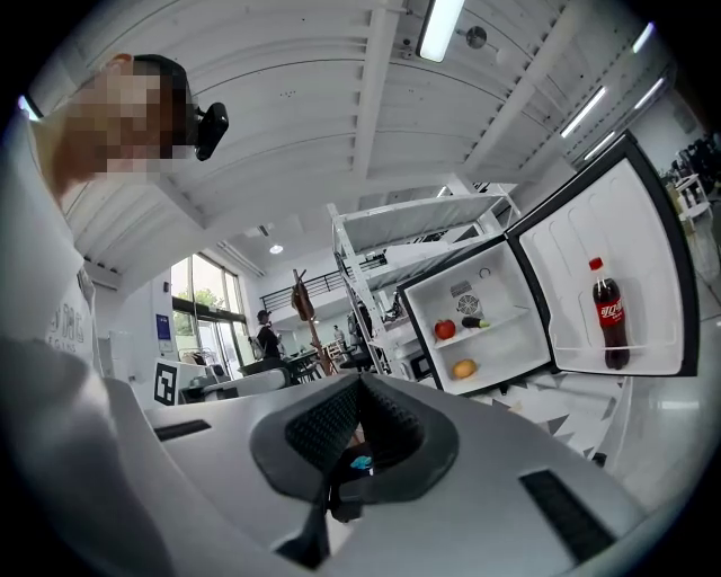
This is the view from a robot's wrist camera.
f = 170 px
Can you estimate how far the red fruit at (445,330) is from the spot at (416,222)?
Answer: approx. 1.19 meters
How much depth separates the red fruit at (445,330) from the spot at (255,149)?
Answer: approx. 0.52 meters
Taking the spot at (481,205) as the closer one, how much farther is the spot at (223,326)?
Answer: approx. 2.65 meters
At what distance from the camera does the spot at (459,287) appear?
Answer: approx. 0.67 meters
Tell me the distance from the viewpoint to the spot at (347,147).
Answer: approx. 1.47 meters
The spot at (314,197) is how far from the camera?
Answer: approx. 1.73 meters
